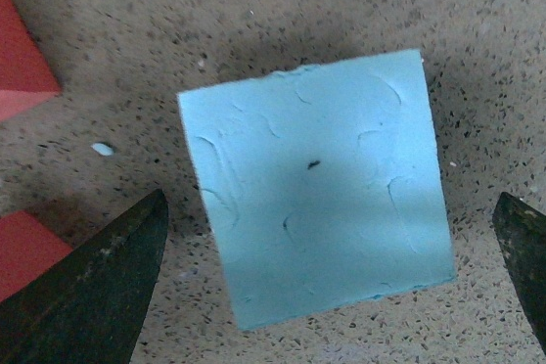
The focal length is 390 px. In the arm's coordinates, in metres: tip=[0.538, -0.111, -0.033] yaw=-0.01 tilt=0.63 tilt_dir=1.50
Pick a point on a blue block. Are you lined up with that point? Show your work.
Blue block: pixel (317, 182)
Spot straight below the gripper: (331, 205)
Gap right in the picture ≈ -0.005 m
Gap up in the picture ≈ 0.006 m
Picture right, in the arm's axes = (cos(yaw), sin(yaw)) = (cos(-0.01), sin(-0.01)) = (1.000, -0.010)
Picture up, in the arm's axes = (-sin(yaw), cos(yaw)) = (0.010, 1.000)
Move = gap right · picture right + gap up · picture up = -0.005 · (1.000, -0.010) + 0.006 · (0.010, 1.000) = (-0.005, 0.006) m
Target = tip + move = (0.538, -0.111) + (-0.005, 0.006) = (0.533, -0.105) m
Distance to move = √((-0.005)² + 0.006²) = 0.008 m
Lined up (within 0.02 m)? 0.008 < 0.02, so yes
